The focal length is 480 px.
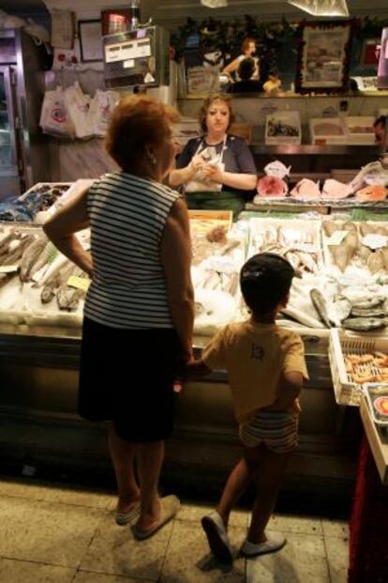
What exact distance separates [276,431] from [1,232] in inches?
96.2

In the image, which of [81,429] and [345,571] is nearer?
[345,571]

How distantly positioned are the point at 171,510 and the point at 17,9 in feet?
20.4

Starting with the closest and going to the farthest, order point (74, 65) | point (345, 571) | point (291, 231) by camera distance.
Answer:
point (345, 571)
point (291, 231)
point (74, 65)

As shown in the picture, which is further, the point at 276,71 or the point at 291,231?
the point at 276,71

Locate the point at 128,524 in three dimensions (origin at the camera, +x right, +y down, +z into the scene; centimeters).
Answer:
(-32, 113, 233)

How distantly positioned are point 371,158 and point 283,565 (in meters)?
4.00

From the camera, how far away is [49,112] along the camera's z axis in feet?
18.6

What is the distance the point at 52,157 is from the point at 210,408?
187 inches

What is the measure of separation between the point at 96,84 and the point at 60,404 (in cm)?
433

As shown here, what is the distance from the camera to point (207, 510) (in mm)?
2436

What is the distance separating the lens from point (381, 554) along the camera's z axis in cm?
180

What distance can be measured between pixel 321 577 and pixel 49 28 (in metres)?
6.57

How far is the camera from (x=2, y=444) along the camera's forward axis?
2.74m

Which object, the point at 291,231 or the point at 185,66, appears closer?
the point at 291,231

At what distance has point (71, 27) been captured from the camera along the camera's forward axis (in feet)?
18.1

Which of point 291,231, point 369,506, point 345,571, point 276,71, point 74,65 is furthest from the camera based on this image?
point 74,65

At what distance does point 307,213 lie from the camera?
11.8 ft

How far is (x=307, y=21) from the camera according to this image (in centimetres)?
442

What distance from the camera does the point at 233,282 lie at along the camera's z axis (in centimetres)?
266

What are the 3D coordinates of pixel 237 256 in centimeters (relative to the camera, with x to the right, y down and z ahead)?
(27, -22, 299)

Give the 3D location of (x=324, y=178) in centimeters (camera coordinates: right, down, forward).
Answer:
(127, -109, 463)

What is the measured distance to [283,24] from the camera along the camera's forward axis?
4.55 m
